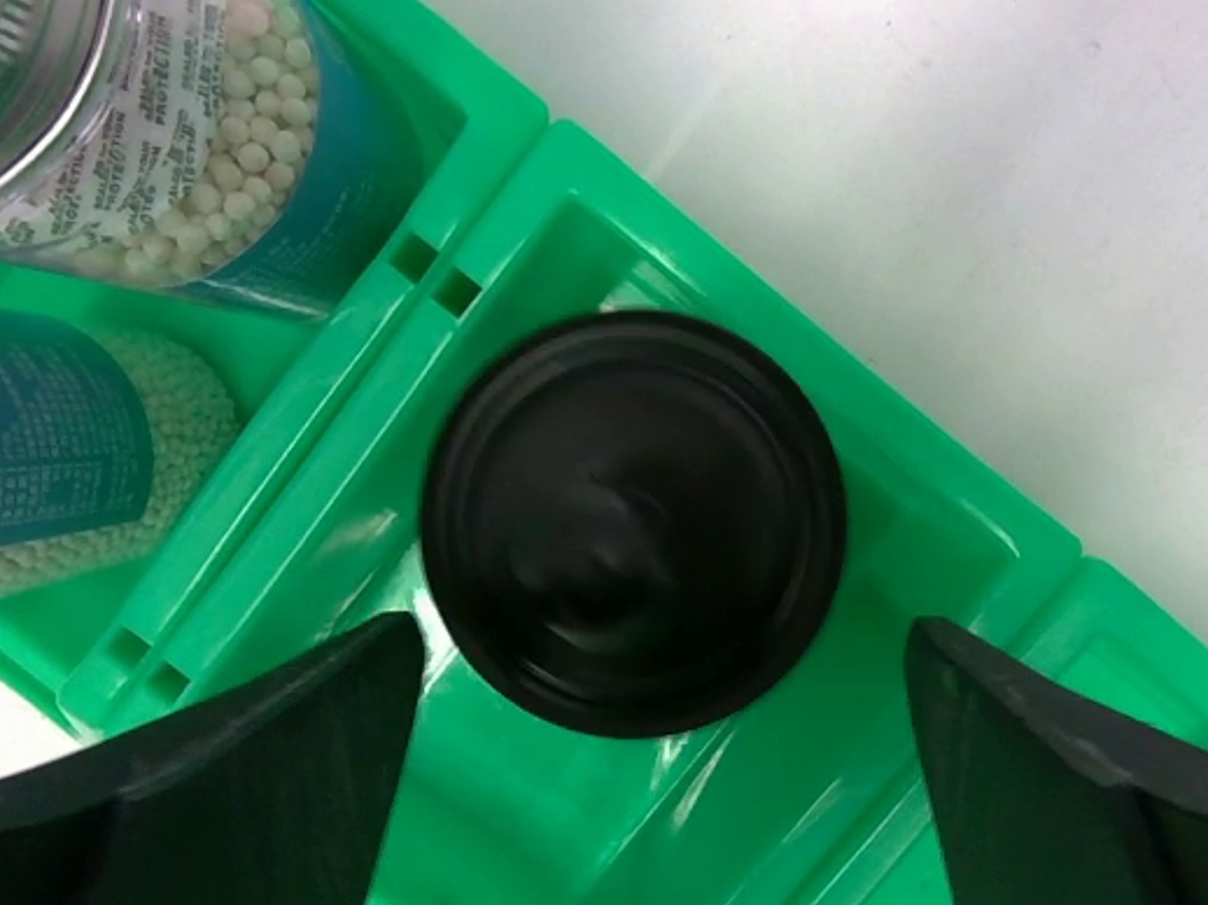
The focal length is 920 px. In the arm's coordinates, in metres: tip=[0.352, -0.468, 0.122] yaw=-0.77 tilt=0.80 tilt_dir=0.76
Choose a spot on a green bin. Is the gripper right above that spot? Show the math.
Green bin: at (731, 892)
Where the gripper would land: (664, 634)
Error right in the picture ~ 0.013 m
Error up in the picture ~ -0.053 m
Picture right, in the arm's axes = (cos(yaw), sin(yaw)) = (cos(-0.77), sin(-0.77)) = (0.718, -0.696)
Picture up, in the arm's axes = (-sin(yaw), cos(yaw)) = (0.696, 0.718)
Move = error right * picture right + error up * picture up = 0.013 * (0.718, -0.696) + (-0.053) * (0.696, 0.718) = (-0.028, -0.047) m
New position = tip + move = (0.352, -0.468) + (-0.028, -0.047) = (0.324, -0.515) m
Distance to move = sqrt((-0.028)**2 + (-0.047)**2) = 0.055 m
Lined up (within 0.02 m)? 0.055 >= 0.02, so no
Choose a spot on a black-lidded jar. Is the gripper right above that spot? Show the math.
Black-lidded jar: at (633, 523)
Where the gripper would land: (664, 634)
Error right in the picture ~ -0.004 m
Error up in the picture ~ 0.020 m
Picture right, in the arm's axes = (cos(yaw), sin(yaw)) = (cos(-0.77), sin(-0.77)) = (0.718, -0.696)
Picture up, in the arm's axes = (-sin(yaw), cos(yaw)) = (0.696, 0.718)
Move = error right * picture right + error up * picture up = -0.004 * (0.718, -0.696) + 0.020 * (0.696, 0.718) = (0.011, 0.017) m
New position = tip + move = (0.352, -0.468) + (0.011, 0.017) = (0.363, -0.451) m
Distance to move = sqrt(0.011**2 + 0.017**2) = 0.02025 m
Lined up (within 0.02 m)? 0.02025 >= 0.02, so no
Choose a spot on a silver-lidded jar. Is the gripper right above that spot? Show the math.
Silver-lidded jar: at (101, 96)
Where the gripper would land: (664, 634)
Error right in the picture ~ -0.061 m
Error up in the picture ~ 0.067 m
Picture right, in the arm's axes = (cos(yaw), sin(yaw)) = (cos(-0.77), sin(-0.77)) = (0.718, -0.696)
Picture up, in the arm's axes = (-sin(yaw), cos(yaw)) = (0.696, 0.718)
Move = error right * picture right + error up * picture up = -0.061 * (0.718, -0.696) + 0.067 * (0.696, 0.718) = (0.003, 0.091) m
New position = tip + move = (0.352, -0.468) + (0.003, 0.091) = (0.355, -0.377) m
Distance to move = sqrt(0.003**2 + 0.091**2) = 0.091 m
Lined up (within 0.02 m)? 0.091 >= 0.02, so no
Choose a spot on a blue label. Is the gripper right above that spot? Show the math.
Blue label: at (43, 455)
Where the gripper would land: (664, 634)
Error right in the picture ~ -0.111 m
Error up in the picture ~ 0.029 m
Picture right, in the arm's axes = (cos(yaw), sin(yaw)) = (cos(-0.77), sin(-0.77)) = (0.718, -0.696)
Picture up, in the arm's axes = (-sin(yaw), cos(yaw)) = (0.696, 0.718)
Move = error right * picture right + error up * picture up = -0.111 * (0.718, -0.696) + 0.029 * (0.696, 0.718) = (-0.060, 0.098) m
New position = tip + move = (0.352, -0.468) + (-0.060, 0.098) = (0.292, -0.370) m
Distance to move = sqrt((-0.060)**2 + 0.098**2) = 0.115 m
Lined up (within 0.02 m)? 0.115 >= 0.02, so no
